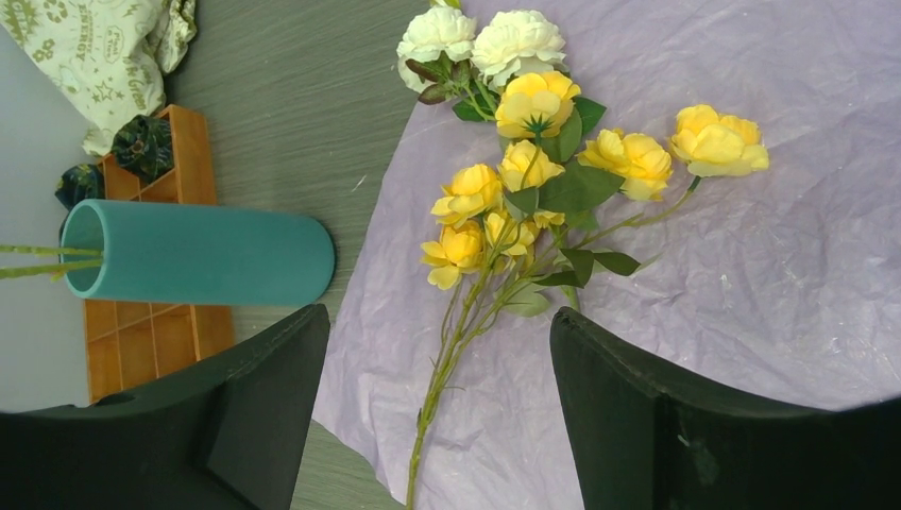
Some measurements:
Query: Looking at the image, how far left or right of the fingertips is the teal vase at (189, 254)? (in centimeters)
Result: left 19.5 cm
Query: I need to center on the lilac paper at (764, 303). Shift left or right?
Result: right
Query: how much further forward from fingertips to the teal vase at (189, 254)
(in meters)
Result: 0.151 m
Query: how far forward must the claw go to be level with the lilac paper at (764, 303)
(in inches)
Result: 3.2 in
